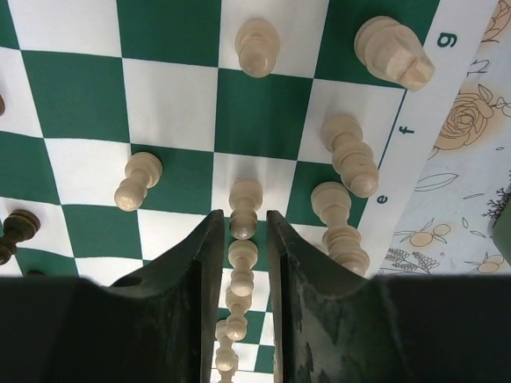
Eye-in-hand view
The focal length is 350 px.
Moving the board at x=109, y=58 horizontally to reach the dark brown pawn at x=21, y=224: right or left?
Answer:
left
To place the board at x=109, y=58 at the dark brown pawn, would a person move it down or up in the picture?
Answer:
down
